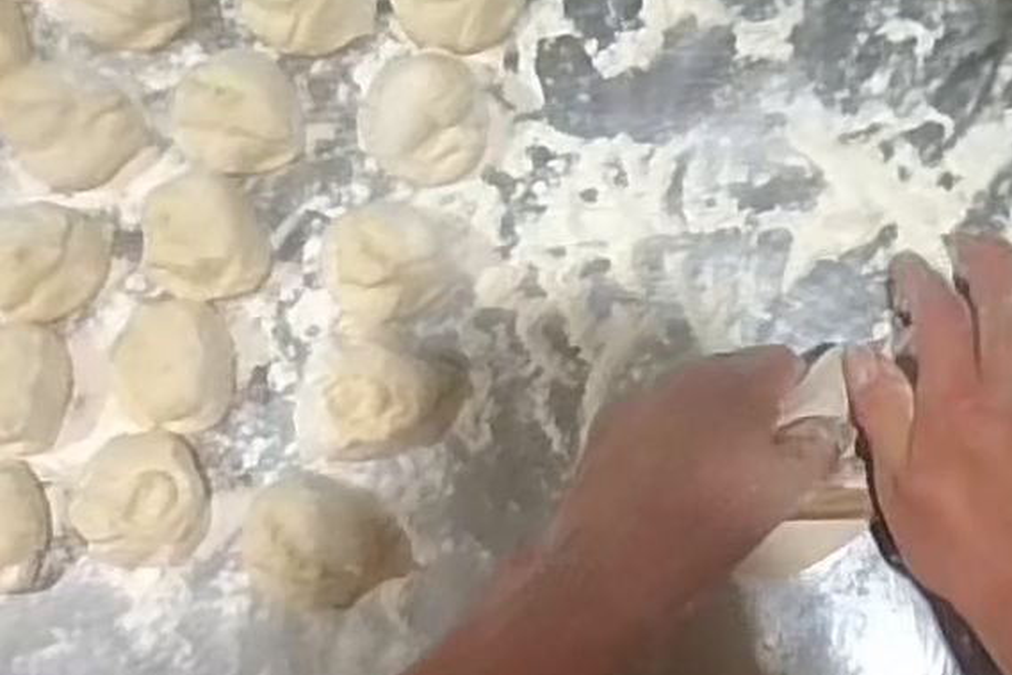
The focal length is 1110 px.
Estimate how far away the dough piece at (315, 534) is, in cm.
47.6
